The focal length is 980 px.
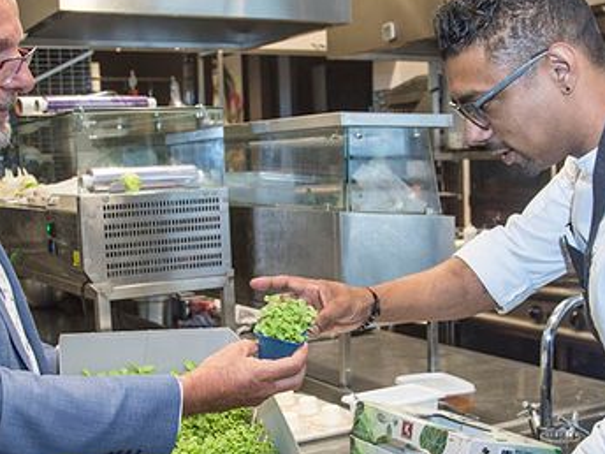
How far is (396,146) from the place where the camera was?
2.77 metres

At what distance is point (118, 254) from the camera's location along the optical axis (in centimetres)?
282

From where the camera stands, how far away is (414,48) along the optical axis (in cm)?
542

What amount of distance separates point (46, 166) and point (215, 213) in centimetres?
115

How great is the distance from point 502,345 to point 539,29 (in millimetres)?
3976

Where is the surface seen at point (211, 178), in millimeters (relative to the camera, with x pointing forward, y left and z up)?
(3185, 289, 153)

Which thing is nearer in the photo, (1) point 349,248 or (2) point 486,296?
(2) point 486,296

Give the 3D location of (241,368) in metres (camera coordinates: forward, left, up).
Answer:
(1.48, 0.09, -0.21)

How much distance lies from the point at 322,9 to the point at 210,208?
108 centimetres

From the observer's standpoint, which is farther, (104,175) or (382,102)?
(382,102)

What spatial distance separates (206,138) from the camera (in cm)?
323

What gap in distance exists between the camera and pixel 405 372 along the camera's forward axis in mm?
2920

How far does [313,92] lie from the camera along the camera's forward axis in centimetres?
764

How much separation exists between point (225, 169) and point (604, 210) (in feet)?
7.58

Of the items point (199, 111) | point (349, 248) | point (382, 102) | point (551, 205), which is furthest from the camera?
point (382, 102)

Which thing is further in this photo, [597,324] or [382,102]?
[382,102]

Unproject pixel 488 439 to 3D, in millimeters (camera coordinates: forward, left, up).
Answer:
(1671, -322, -367)

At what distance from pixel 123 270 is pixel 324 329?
0.88 metres

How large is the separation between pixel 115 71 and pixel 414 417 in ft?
19.4

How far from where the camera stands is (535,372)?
284cm

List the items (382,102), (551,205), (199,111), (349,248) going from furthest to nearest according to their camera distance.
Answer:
(382,102), (199,111), (349,248), (551,205)

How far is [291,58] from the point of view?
300 inches

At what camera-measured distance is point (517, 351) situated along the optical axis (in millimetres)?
5232
